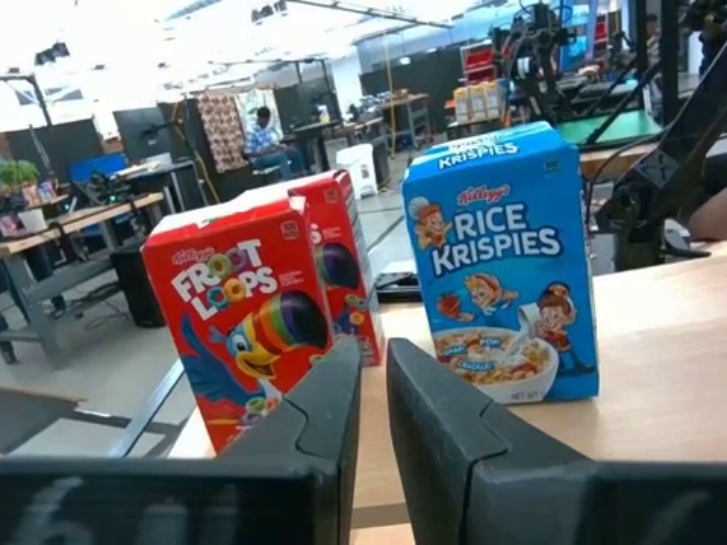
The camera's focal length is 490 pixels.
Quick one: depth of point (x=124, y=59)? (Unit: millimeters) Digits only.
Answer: 4301
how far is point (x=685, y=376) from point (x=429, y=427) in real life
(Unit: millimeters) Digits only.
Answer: 227
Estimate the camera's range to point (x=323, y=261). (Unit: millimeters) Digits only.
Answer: 287
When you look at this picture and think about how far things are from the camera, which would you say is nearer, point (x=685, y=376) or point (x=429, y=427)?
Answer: point (x=429, y=427)
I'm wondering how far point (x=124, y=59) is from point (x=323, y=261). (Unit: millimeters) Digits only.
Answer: 4938
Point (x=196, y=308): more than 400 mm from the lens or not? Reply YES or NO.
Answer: NO.
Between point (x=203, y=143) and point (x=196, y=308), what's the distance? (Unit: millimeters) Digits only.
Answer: 4142
